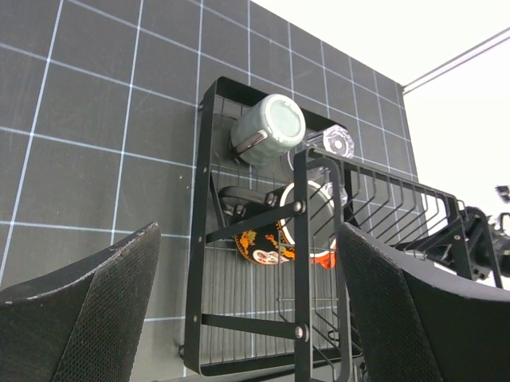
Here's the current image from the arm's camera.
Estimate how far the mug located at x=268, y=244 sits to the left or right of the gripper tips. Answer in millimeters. Best guess: 20 millimeters right.
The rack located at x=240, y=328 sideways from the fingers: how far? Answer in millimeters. Maybe 11 millimeters left.
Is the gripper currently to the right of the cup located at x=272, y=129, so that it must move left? no
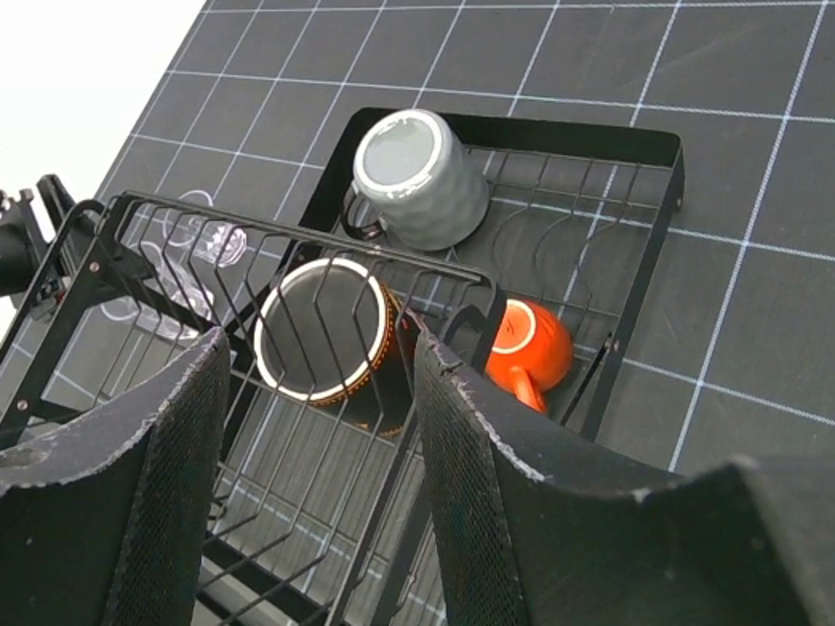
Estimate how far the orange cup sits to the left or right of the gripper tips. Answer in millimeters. Best guess: 133 millimeters right.
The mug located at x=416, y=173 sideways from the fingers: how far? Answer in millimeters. Maybe 64 millimeters right.
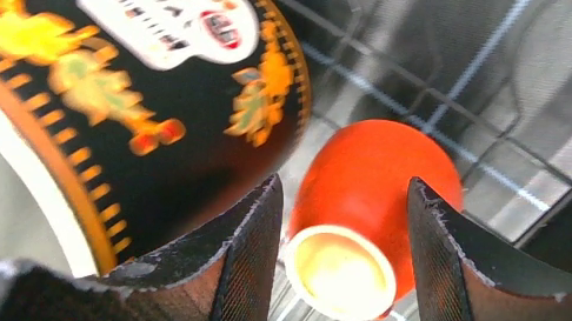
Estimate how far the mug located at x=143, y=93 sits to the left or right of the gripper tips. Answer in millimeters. Best guess: 48 millimeters left.
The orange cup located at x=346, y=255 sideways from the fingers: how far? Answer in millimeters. Maybe 1 millimeter right.
